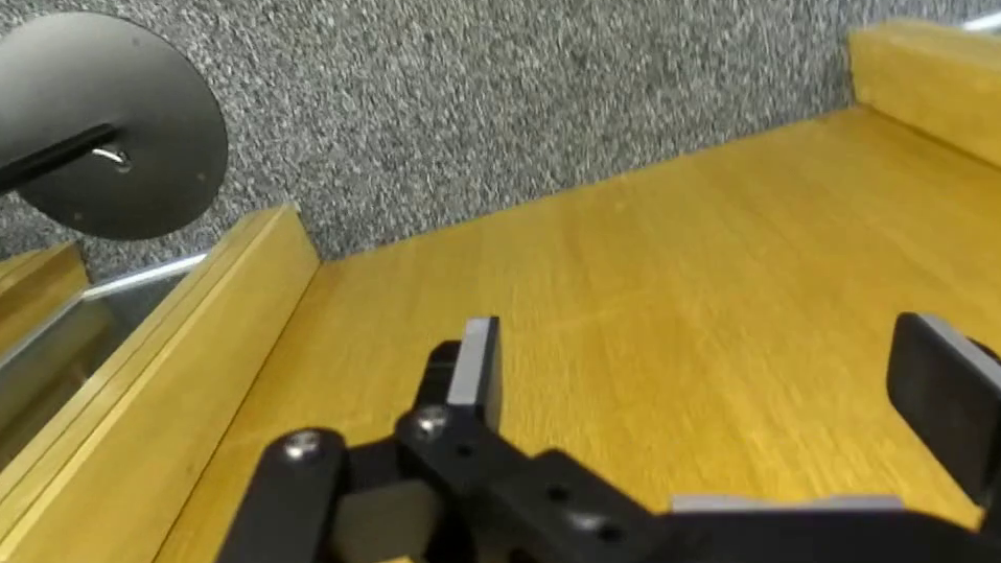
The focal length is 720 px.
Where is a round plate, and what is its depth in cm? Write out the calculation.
Location: (82, 72)
Endpoints: (101, 15), (101, 236)
Span in pixels = 236 - 15 = 221 px
Real span ≈ 34.4 cm
Distance from the camera = focal length · real span / span in pixels = 720 · 34.4 / 221 = 112.1 cm
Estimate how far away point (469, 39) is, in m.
1.073
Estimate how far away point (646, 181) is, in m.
1.102
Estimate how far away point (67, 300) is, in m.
1.112
